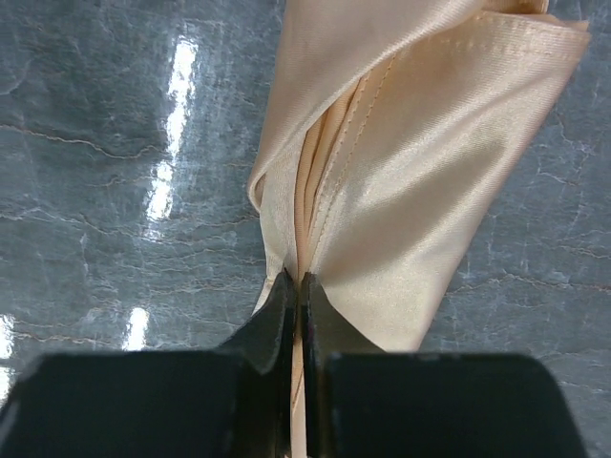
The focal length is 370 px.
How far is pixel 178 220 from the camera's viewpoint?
148mm

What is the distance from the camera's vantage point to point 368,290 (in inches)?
5.97

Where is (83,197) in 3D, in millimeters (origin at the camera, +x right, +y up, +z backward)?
(-85, 13, -143)

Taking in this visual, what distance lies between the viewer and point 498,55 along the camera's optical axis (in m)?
0.124

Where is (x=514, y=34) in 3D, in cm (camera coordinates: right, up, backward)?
(6.9, 6.4, -12.1)

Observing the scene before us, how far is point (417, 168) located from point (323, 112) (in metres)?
0.042

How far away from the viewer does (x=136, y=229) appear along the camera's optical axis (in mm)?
149

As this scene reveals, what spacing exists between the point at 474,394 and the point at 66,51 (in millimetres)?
150

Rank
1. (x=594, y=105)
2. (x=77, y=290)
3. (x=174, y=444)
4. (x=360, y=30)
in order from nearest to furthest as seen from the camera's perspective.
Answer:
(x=174, y=444) → (x=360, y=30) → (x=594, y=105) → (x=77, y=290)

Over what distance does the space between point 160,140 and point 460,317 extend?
0.149m

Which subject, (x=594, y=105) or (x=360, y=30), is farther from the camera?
(x=594, y=105)

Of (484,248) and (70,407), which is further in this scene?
(484,248)

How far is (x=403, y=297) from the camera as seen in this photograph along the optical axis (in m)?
0.155

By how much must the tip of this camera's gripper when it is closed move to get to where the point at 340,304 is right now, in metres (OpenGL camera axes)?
(0.017, -0.010, -0.004)

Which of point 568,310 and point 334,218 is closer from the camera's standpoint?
point 334,218

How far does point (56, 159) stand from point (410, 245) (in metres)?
0.138

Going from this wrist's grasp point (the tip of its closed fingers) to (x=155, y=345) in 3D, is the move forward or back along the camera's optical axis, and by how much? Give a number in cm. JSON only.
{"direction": "forward", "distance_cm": 2.3}

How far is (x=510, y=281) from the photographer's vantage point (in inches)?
6.50

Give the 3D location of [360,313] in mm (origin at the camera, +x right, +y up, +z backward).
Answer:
(23, -35, -155)

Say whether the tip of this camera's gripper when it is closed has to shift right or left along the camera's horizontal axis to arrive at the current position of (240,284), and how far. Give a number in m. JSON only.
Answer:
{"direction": "left", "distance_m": 0.025}

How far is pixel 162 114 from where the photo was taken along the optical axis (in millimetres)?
132

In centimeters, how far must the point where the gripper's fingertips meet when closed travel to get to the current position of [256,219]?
3.0

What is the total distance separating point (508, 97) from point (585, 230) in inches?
2.84

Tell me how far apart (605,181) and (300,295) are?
13.1 centimetres

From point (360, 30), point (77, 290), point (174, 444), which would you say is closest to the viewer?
point (174, 444)

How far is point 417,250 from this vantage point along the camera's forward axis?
0.147 meters

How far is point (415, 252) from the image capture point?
14.7 cm
